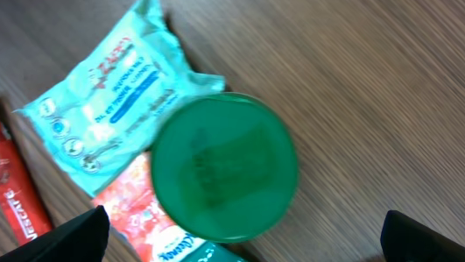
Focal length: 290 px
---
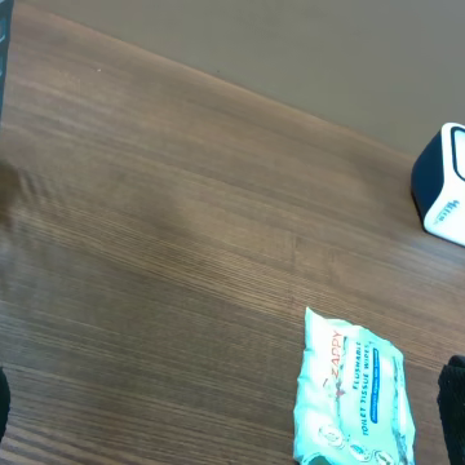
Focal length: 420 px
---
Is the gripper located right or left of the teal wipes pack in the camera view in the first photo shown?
Right.
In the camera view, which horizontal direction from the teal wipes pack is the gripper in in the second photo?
Left.
